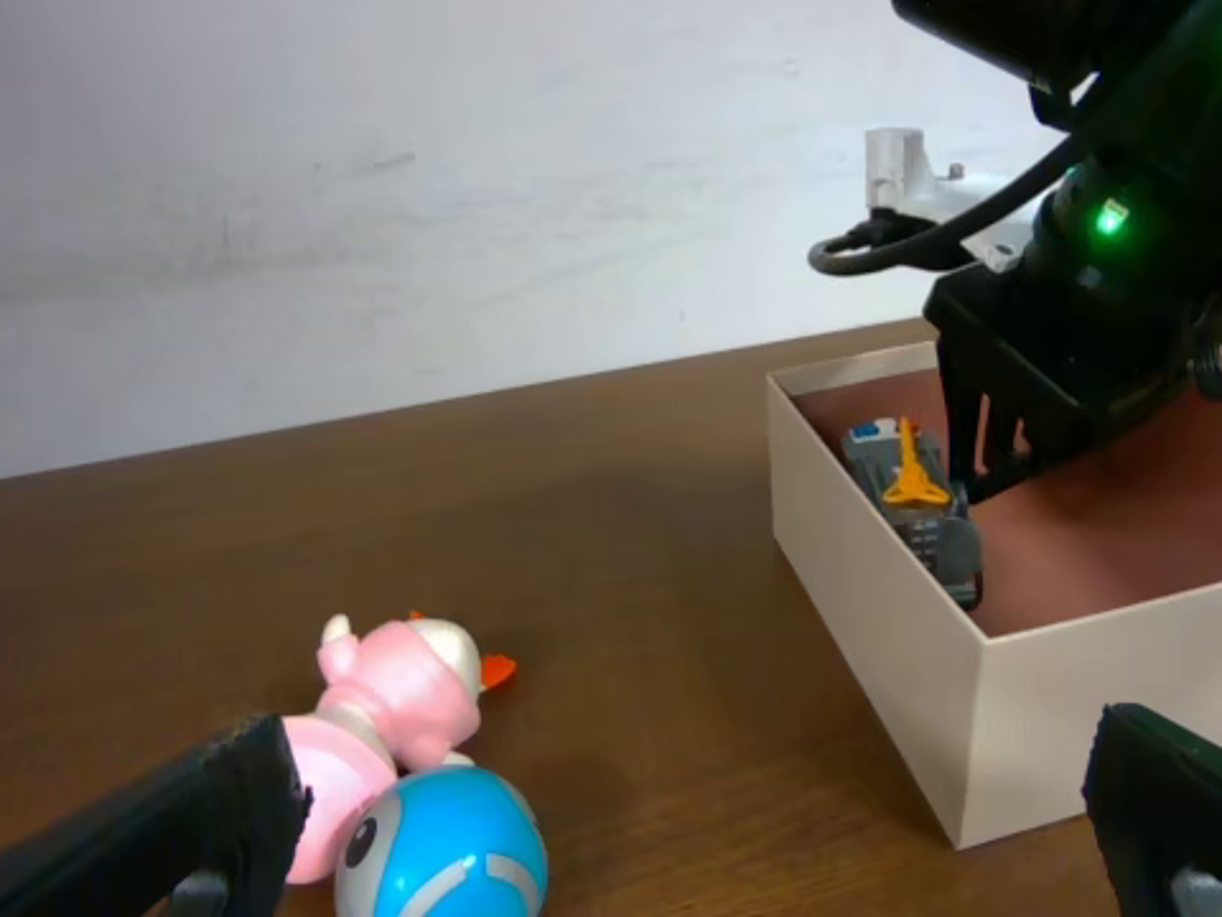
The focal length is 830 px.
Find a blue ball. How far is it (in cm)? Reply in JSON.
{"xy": [441, 857], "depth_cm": 22.0}
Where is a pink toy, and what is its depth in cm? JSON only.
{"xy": [398, 714], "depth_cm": 29.7}
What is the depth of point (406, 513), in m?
0.485
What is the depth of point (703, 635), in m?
0.370
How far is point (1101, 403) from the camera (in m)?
0.249
